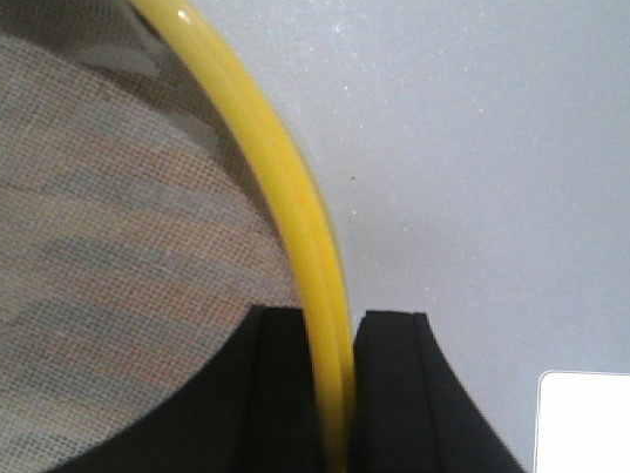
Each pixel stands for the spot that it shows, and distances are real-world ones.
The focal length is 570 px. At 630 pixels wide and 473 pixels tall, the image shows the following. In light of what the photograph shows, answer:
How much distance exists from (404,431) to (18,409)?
0.10 metres

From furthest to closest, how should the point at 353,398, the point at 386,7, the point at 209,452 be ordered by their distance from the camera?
the point at 386,7, the point at 353,398, the point at 209,452

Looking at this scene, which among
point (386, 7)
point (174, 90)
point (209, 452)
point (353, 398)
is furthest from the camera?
point (386, 7)

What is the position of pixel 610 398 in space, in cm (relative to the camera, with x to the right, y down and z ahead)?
(8.1, 4.4, 15.7)

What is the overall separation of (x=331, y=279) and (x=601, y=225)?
0.10 metres

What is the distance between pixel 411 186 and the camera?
0.524 ft

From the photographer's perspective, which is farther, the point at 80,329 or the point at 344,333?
the point at 80,329

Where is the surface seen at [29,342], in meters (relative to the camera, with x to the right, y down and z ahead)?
(-0.067, 0.025, 0.141)

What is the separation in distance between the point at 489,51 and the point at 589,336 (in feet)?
0.28

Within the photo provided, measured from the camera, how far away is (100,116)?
5.33 inches

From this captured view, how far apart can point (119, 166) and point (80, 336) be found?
4.1cm

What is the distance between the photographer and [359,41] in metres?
0.16

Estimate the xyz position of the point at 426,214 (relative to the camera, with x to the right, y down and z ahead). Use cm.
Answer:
(3.1, -0.6, 16.0)

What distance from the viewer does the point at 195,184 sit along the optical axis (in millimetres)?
135

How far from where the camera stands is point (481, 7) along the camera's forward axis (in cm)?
15.7

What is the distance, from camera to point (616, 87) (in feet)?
0.51

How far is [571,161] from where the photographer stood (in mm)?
157

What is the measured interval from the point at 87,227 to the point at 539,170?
118mm

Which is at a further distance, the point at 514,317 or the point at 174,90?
the point at 514,317

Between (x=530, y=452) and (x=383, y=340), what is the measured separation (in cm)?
8.5

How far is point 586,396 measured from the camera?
157 millimetres

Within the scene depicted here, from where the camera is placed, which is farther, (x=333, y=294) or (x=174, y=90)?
(x=174, y=90)

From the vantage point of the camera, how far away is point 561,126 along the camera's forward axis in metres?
0.16
